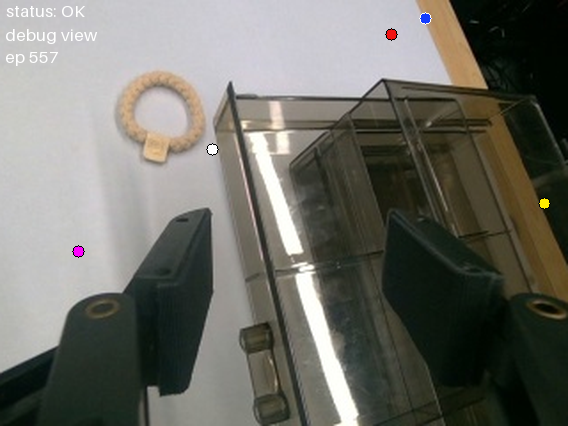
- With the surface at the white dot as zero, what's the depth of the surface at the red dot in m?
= 0.133
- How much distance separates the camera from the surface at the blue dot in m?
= 0.425
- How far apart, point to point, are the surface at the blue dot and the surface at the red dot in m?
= 0.070
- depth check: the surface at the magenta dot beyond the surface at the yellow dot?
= no
